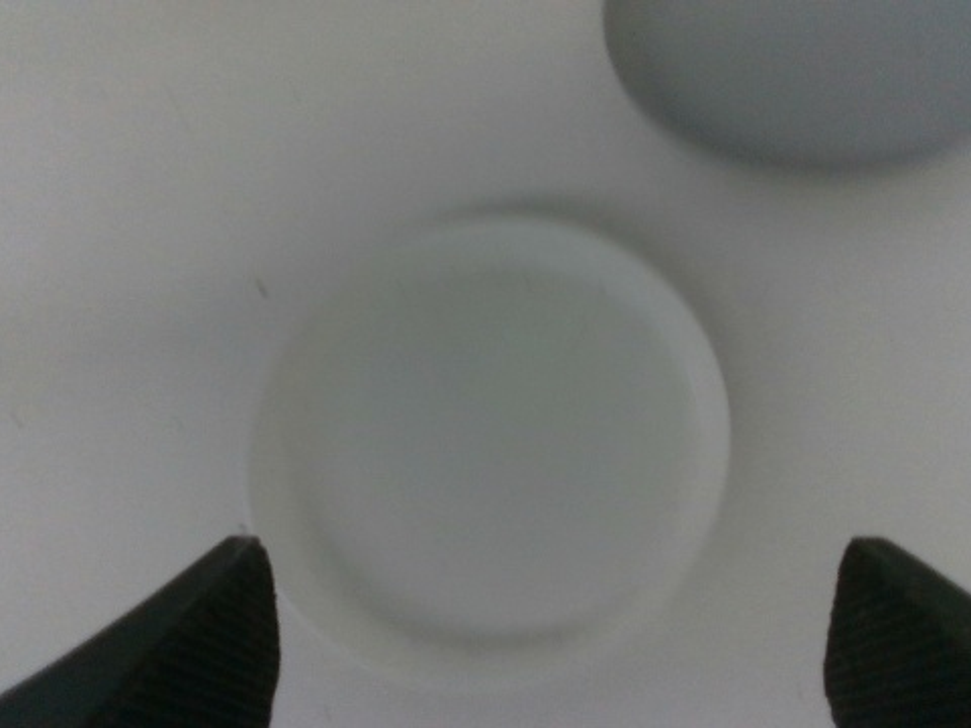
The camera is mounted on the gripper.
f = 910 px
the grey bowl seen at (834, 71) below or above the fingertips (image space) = above
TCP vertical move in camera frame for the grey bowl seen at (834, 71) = up
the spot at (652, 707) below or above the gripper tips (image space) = below
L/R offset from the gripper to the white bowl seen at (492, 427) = left: 0.5 inches
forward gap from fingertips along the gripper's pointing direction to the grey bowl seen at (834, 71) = 11.9 inches
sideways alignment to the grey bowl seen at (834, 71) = right: 5.1 inches
